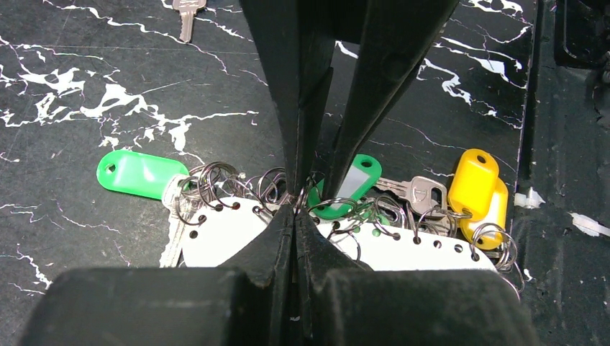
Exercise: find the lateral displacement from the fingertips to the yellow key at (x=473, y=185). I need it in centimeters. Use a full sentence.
I need to move sideways to line up with the yellow key at (x=473, y=185), and the move is 9.6 centimeters to the right.
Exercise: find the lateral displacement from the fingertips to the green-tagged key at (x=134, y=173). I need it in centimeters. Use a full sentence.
I need to move sideways to line up with the green-tagged key at (x=134, y=173), and the move is 8.2 centimeters to the left.
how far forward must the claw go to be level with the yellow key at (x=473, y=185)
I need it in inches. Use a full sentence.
Looking down the gripper's axis, the fingertips are behind the yellow key at (x=473, y=185) by 0.8 inches.
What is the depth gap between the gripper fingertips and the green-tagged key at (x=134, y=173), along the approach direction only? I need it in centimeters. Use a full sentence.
In the pointing direction, the distance still to close between the jaws and the green-tagged key at (x=134, y=173) is 2.1 centimeters.
